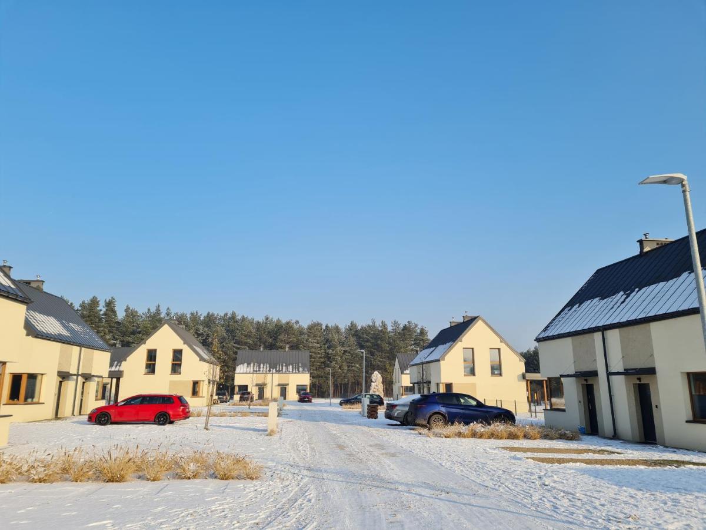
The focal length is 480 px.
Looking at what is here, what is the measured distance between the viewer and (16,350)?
15.7 metres

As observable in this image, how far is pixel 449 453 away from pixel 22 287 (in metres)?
28.4

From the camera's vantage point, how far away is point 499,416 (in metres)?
21.5

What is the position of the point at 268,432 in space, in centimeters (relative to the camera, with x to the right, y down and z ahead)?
(-345, 684, 1969)

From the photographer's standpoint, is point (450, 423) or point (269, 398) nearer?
point (450, 423)

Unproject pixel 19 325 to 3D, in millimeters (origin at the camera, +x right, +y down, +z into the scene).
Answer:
(-11057, 1997, 15953)

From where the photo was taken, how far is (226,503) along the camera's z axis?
27.0 ft

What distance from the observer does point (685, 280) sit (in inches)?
696

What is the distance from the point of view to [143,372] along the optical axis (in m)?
45.4

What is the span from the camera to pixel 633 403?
734 inches

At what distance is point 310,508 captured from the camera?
26.0 feet

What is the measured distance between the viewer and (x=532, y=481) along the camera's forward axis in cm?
1001

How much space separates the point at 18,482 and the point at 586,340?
2094 cm

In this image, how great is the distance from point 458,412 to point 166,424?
15034 millimetres

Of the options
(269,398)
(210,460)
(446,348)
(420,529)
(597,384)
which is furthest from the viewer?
(269,398)

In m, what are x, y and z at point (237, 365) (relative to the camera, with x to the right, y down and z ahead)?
(-15.88, 13.86, 66.19)

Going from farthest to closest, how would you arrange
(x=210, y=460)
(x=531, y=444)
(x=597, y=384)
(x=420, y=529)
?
(x=597, y=384) > (x=531, y=444) > (x=210, y=460) > (x=420, y=529)

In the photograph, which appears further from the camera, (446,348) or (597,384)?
(446,348)

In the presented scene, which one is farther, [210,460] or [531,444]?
[531,444]

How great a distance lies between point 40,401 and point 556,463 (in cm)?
2608

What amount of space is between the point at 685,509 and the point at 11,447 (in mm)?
17572

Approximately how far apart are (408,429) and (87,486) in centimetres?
1552

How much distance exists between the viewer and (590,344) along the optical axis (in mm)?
21312
